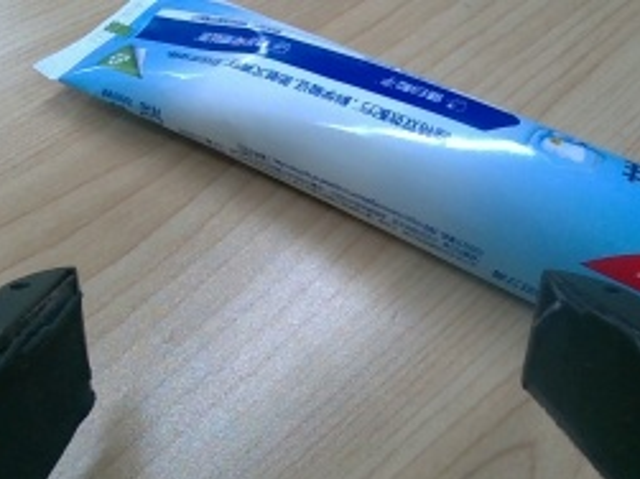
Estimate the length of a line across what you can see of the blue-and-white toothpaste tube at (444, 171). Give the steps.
Real span ≈ 3.4 cm
Endpoints: (417, 242), (473, 100)
Apparent span = √((473 - 417)² + (242 - 100)²) = 153 px
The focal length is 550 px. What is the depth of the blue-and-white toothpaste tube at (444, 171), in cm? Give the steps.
Distance from the camera = focal length × real span / apparent span = 550 × 3.4 / 153 = 12.2 cm
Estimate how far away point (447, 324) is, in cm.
13.8
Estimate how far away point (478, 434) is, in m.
0.126
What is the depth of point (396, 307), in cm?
13.9
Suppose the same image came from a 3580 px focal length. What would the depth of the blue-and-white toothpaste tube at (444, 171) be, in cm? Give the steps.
Distance from the camera = focal length × real span / apparent span = 3580 × 3.4 / 153 = 79.6 cm
